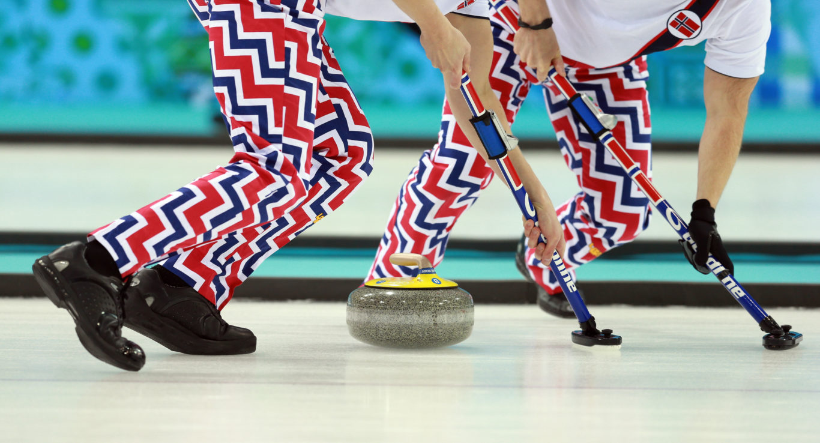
Is it the red white and blue chevron pants @ (581, 153) or the curling stone @ (410, 309) that's farther from the camera?
Answer:
The red white and blue chevron pants
Estimate depth: the shoe sole @ (177, 332).
Answer:
2.62 metres
What distance separates the black glove @ (707, 238) from the camera?
Answer:
2.91 metres
